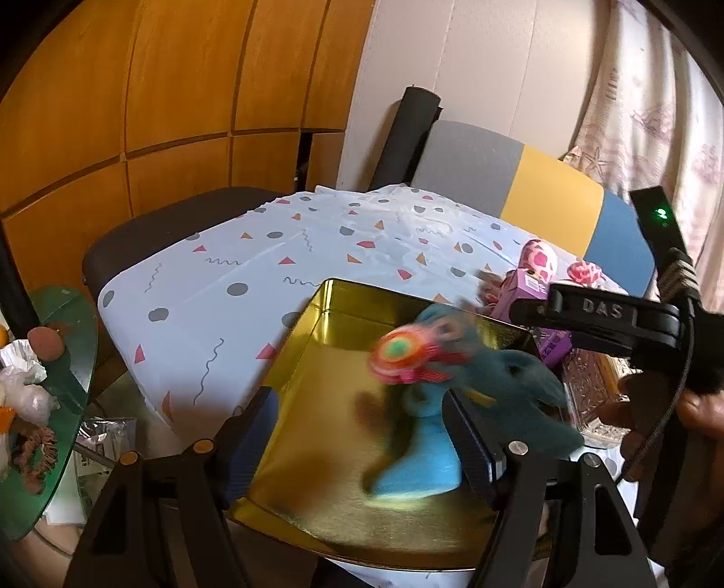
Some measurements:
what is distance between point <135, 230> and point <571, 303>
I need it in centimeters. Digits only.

71.6

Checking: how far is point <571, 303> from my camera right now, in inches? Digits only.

4.5

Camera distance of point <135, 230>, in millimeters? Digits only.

448

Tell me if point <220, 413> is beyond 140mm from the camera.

Yes

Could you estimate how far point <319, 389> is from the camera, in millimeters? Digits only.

265

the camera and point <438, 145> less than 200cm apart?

Yes

